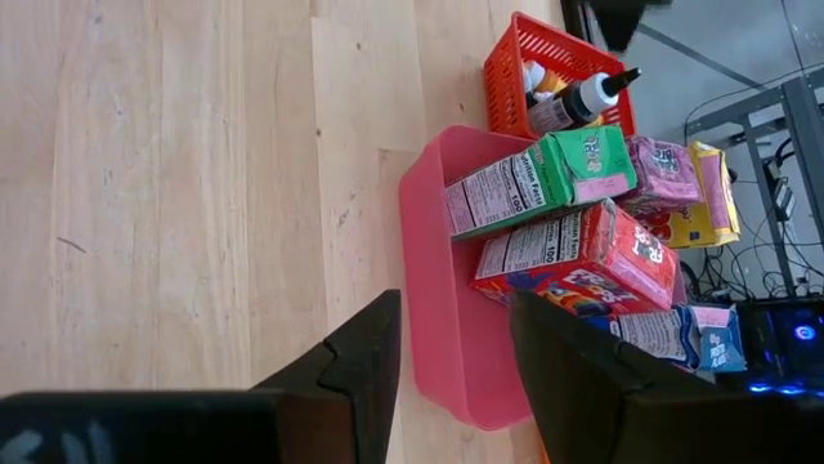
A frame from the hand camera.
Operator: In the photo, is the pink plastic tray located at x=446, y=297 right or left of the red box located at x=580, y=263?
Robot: Left.
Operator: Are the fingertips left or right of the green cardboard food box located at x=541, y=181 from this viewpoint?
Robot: Left.
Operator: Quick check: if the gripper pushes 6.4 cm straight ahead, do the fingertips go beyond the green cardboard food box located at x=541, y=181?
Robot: No.
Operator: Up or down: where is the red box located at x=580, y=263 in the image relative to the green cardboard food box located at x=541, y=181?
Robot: Down.
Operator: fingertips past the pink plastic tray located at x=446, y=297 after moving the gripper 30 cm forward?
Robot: Yes.
